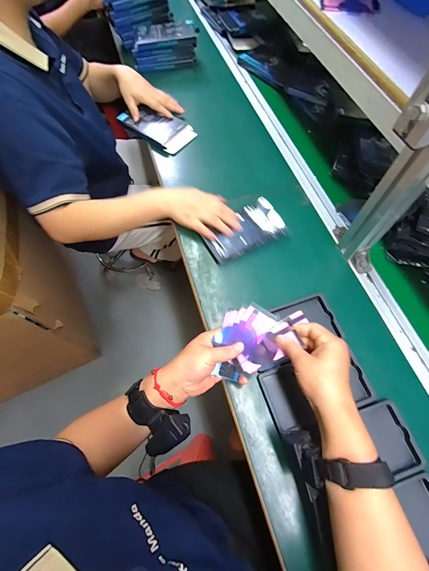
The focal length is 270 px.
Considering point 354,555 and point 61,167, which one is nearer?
point 354,555

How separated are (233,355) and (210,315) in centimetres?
11.0

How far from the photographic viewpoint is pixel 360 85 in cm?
42.5

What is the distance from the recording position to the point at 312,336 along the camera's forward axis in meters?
0.36

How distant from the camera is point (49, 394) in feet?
3.51

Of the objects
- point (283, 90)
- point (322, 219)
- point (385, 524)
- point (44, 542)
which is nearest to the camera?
point (44, 542)

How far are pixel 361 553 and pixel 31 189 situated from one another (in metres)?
0.68

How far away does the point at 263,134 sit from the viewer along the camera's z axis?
680mm

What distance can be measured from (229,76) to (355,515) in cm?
96.4

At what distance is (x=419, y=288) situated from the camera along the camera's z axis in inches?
19.48

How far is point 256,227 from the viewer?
1.790ft

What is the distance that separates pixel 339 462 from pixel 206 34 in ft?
3.64

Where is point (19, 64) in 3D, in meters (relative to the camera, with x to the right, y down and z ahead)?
(-0.340, -0.386, 0.468)

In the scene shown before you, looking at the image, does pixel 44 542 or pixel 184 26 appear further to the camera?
pixel 184 26

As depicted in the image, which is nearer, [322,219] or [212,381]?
[212,381]

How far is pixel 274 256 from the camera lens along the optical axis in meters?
0.51

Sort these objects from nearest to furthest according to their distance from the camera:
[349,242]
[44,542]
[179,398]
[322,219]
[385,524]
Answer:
[44,542], [385,524], [179,398], [349,242], [322,219]

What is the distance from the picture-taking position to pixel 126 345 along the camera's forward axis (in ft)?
3.97

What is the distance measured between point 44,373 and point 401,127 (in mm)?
1280

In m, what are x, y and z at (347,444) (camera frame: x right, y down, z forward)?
(0.143, 0.171, 0.288)

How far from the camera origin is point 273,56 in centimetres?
74.8

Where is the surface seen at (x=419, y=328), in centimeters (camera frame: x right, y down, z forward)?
(36.7, 7.8, 48.2)

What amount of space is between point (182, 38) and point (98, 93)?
0.27m
